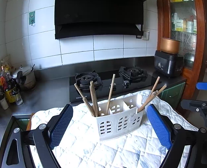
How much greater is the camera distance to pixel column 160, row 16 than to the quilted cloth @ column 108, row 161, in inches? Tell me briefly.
Pixel column 160, row 16 is 27.2 in farther back.

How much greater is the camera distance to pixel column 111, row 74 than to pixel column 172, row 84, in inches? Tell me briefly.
Pixel column 111, row 74 is 9.5 in farther back.

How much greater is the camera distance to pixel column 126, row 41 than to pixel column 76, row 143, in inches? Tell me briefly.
Pixel column 126, row 41 is 27.9 in farther back.

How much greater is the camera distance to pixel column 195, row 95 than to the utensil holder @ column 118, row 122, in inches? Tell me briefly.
Pixel column 195, row 95 is 20.7 in farther back.

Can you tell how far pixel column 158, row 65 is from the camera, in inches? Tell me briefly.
About 37.0 in.

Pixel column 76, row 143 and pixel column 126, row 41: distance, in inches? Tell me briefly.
They're about 42.0 in apart.

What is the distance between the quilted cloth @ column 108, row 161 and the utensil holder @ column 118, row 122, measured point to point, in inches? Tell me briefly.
5.7 in or so.

